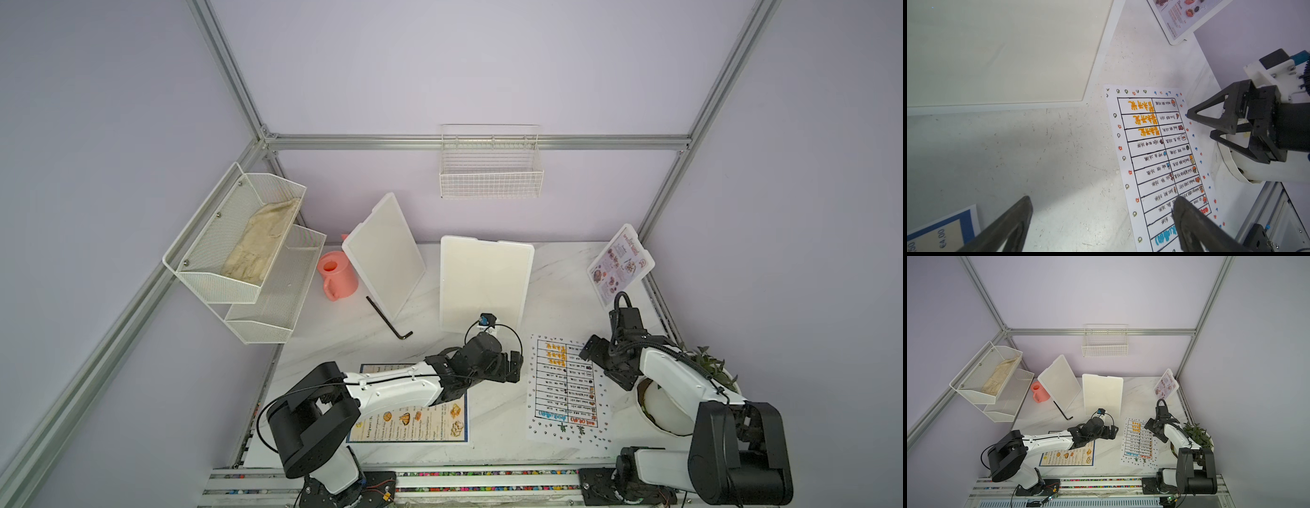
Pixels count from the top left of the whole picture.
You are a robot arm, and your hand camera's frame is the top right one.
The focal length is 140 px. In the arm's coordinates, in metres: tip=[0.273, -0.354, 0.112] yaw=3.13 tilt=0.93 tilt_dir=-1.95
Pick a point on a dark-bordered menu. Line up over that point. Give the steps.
Dark-bordered menu: pixel (939, 231)
Spot straight below the gripper: (1072, 195)
Gap right in the picture ≈ -0.112 m
Gap up in the picture ≈ -0.023 m
Picture right, in the arm's axes = (cos(yaw), sin(yaw)) = (cos(3.13), sin(3.13)) = (-1.000, 0.012)
Picture up, in the arm's axes = (-sin(yaw), cos(yaw)) = (-0.012, -1.000)
Move = gap right · picture right + gap up · picture up = -0.112 · (-1.000, 0.012) + (-0.023) · (-0.012, -1.000) = (0.112, 0.022) m
Goal = tip + move = (0.273, -0.354) + (0.112, 0.022) = (0.385, -0.332) m
Length of the move = √(0.112² + 0.022²) = 0.114 m
Lined up already (within 0.02 m)? 0.114 ≥ 0.02, so no
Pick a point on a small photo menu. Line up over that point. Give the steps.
Small photo menu: pixel (1179, 17)
Spot straight below the gripper: (1072, 195)
Gap right in the picture ≈ 0.215 m
Gap up in the picture ≈ 0.359 m
Picture right, in the arm's axes = (cos(yaw), sin(yaw)) = (cos(3.13), sin(3.13)) = (-1.000, 0.012)
Picture up, in the arm's axes = (-sin(yaw), cos(yaw)) = (-0.012, -1.000)
Move = gap right · picture right + gap up · picture up = 0.215 · (-1.000, 0.012) + 0.359 · (-0.012, -1.000) = (-0.219, -0.356) m
Goal = tip + move = (0.273, -0.354) + (-0.219, -0.356) = (0.054, -0.710) m
Length of the move = √((-0.219)² + (-0.356)²) = 0.418 m
Lined up already (within 0.02 m)? 0.418 ≥ 0.02, so no
